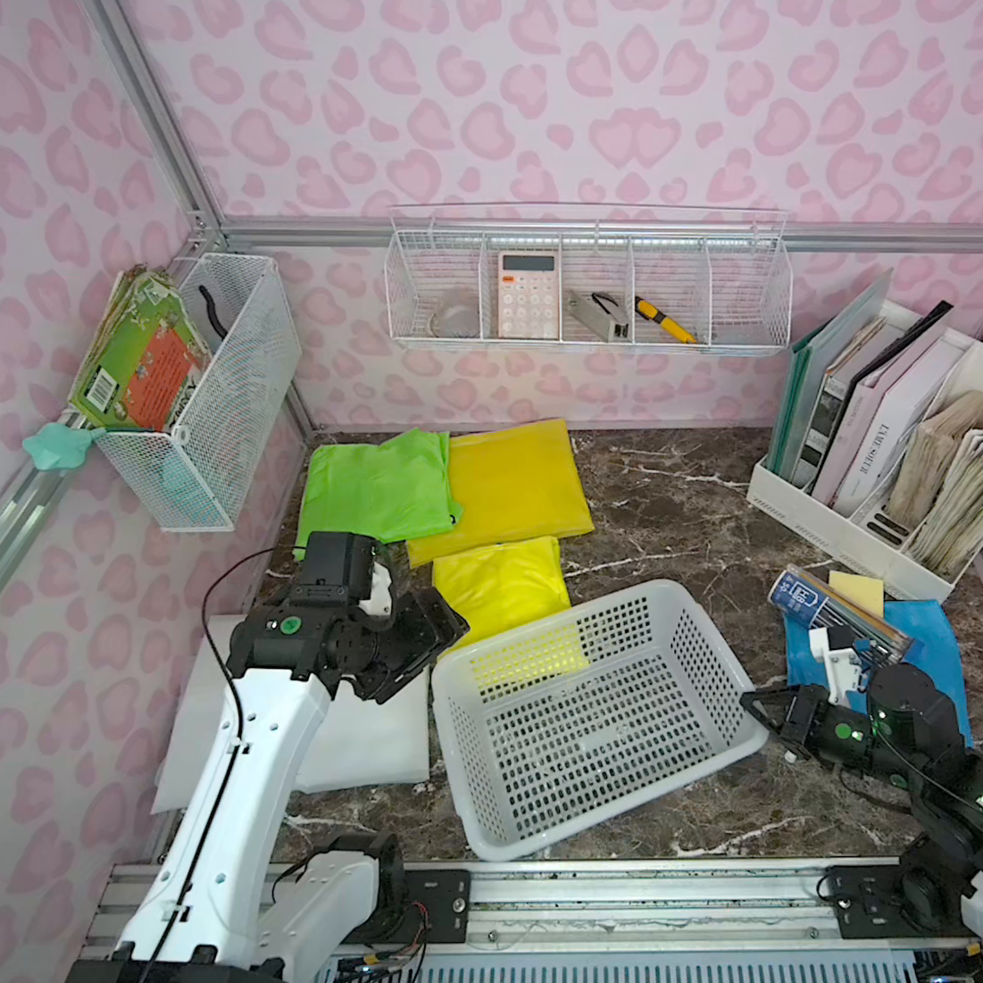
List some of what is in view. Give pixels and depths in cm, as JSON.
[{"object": "pink binder", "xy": [889, 407], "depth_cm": 90.3}, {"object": "green folder", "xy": [812, 352], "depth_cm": 88.2}, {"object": "white file organizer", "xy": [889, 420], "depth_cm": 90.7}]
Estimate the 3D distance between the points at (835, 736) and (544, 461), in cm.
65.4
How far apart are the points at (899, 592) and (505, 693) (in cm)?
58.8
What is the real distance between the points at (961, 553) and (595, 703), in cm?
56.0
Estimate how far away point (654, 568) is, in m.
1.038
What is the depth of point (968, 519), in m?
0.911
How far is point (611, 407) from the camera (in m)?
1.244
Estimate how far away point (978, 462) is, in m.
0.859
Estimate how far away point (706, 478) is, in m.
1.154
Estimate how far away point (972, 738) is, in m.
0.864
